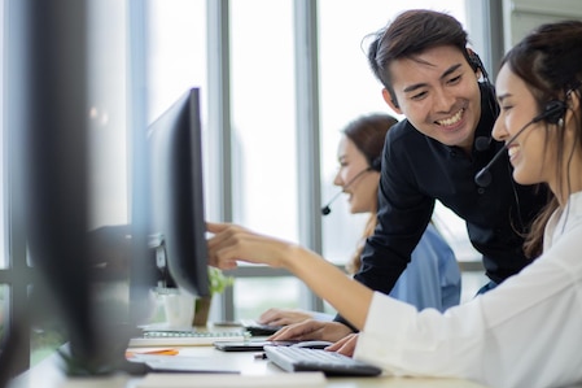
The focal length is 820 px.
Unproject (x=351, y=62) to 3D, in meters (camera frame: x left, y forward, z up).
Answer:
(-0.28, 3.76, 0.60)

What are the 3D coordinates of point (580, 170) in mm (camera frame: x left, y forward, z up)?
(-469, 1330, 38)

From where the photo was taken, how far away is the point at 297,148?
364 cm

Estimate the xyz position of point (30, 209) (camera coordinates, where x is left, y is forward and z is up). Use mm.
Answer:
(169, 532, -10)

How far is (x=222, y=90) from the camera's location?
3.48 meters

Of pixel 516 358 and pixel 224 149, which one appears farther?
pixel 224 149

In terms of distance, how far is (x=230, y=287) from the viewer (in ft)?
11.3

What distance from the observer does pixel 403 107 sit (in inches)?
79.3

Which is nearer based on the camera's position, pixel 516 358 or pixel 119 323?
pixel 119 323

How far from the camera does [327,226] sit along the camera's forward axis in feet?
12.0

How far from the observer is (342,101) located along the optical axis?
12.2 feet

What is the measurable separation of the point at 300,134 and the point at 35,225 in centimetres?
312

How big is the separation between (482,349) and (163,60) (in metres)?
2.49

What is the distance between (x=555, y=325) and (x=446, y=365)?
0.52 ft

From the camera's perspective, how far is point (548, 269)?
1136 mm

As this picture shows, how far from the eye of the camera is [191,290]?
1.18m

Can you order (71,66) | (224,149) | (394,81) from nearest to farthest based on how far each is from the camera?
1. (71,66)
2. (394,81)
3. (224,149)

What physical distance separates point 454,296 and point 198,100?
1.71 m

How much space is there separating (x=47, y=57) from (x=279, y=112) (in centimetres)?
314

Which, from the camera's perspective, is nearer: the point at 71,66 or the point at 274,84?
the point at 71,66

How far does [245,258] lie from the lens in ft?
4.25

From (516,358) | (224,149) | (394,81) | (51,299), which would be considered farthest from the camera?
(224,149)

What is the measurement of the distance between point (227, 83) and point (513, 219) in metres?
1.79
